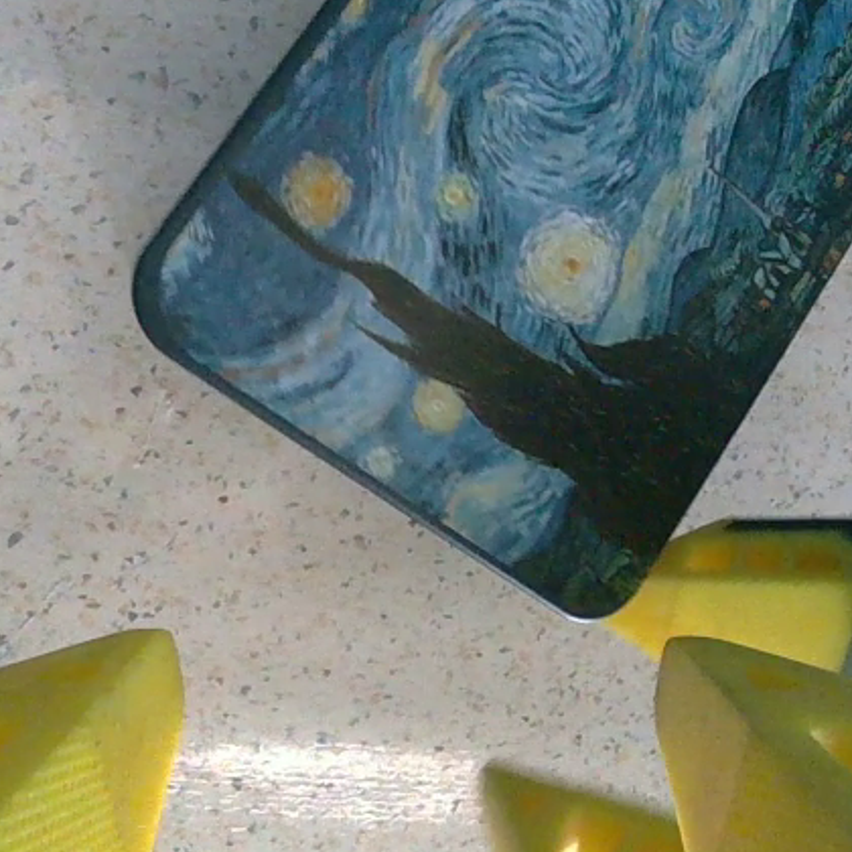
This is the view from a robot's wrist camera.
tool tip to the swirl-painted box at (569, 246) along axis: 3.6 inches
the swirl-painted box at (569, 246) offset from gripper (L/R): 1.2 inches right
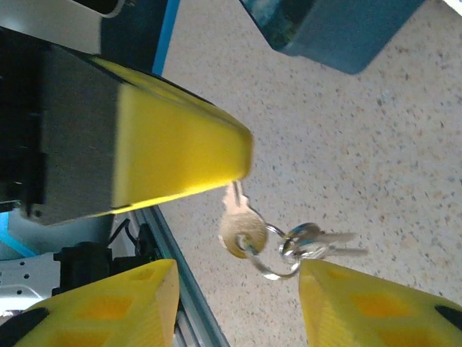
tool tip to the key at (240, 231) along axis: 0.3 inches
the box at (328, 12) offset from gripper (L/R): 2.0 inches right
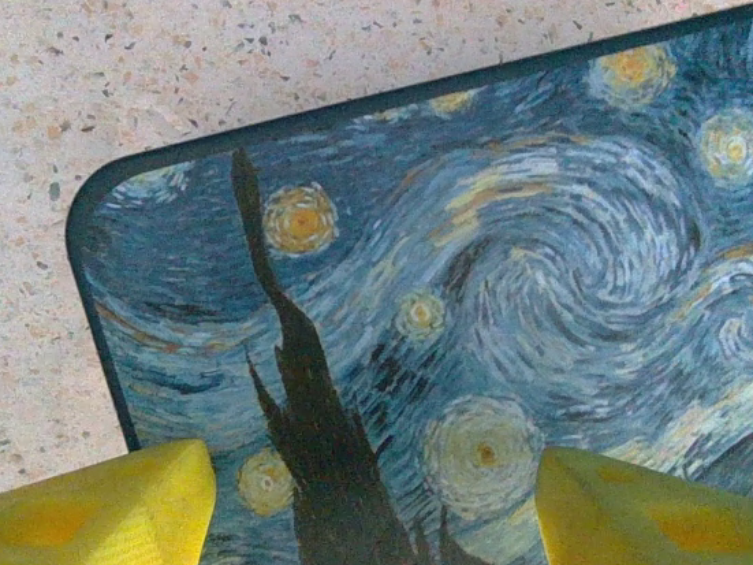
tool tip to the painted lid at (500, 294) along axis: 0.8 inches
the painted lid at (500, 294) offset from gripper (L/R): 0.9 inches right
